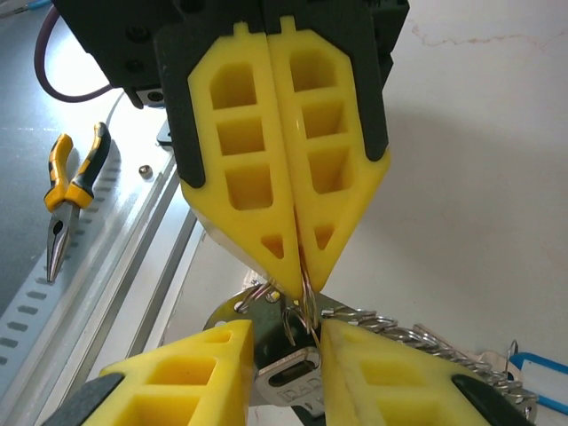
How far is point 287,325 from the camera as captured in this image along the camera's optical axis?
0.312 ft

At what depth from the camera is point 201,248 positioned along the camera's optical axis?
0.251 m

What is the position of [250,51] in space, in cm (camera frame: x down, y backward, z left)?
(-3.8, -8.2, 0.7)

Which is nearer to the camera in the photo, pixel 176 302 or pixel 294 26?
pixel 294 26

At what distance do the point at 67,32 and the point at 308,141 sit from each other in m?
0.576

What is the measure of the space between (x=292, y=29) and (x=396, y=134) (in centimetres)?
21.4

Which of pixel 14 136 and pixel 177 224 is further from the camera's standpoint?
pixel 14 136

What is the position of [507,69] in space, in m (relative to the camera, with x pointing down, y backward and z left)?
(-0.124, -0.297, -0.194)

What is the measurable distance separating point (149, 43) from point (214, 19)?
27 mm

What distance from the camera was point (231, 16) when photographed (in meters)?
0.085

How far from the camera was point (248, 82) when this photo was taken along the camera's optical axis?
85mm

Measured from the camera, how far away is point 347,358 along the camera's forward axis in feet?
0.228

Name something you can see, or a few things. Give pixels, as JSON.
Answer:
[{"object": "chain", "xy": [399, 333]}]

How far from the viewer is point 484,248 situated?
8.40 inches

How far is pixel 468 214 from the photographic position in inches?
8.99

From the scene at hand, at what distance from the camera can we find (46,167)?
33.0 cm

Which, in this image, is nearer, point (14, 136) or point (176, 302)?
point (176, 302)

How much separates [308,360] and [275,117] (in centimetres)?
6.5
